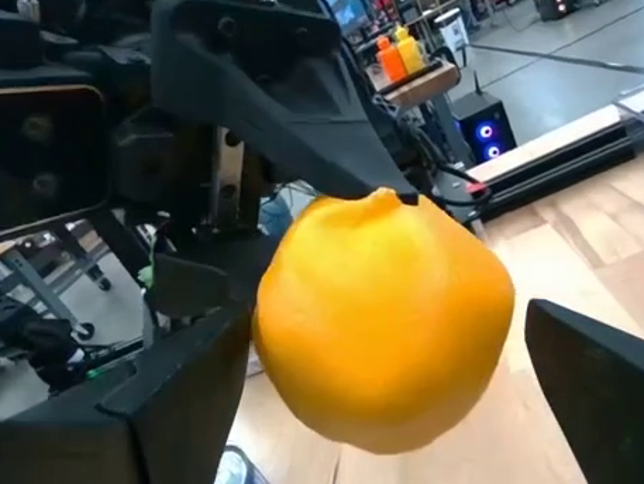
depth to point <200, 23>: 12.8 cm
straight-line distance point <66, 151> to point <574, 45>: 495.3 cm
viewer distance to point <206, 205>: 17.0 cm
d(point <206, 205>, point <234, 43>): 6.0 cm
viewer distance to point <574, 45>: 407.7 cm
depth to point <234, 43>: 13.3 cm
